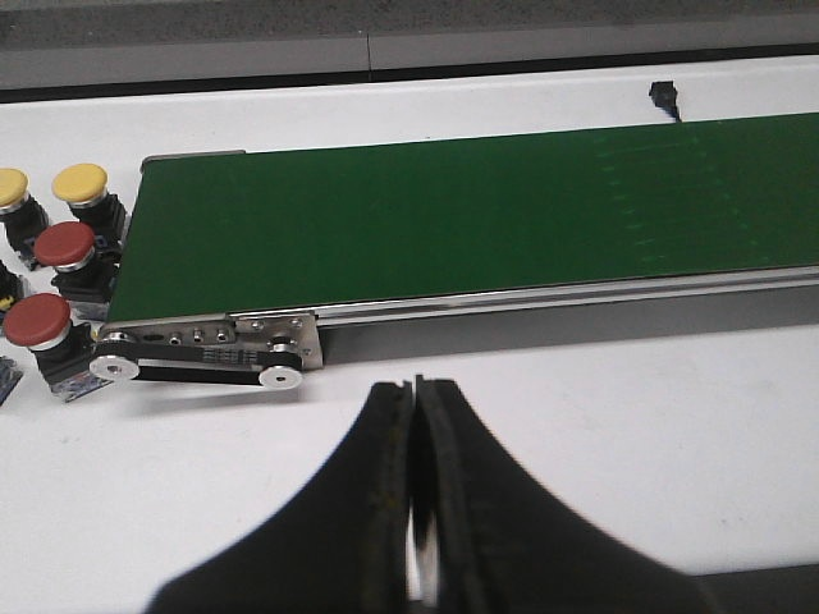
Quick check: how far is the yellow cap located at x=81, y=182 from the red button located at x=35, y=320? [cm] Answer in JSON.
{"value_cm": 12.2}
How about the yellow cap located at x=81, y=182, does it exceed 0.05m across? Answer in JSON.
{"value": false}
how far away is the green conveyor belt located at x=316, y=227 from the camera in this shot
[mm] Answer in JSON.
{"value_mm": 434}
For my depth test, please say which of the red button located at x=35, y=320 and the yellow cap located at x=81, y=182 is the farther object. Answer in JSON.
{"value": "yellow cap"}
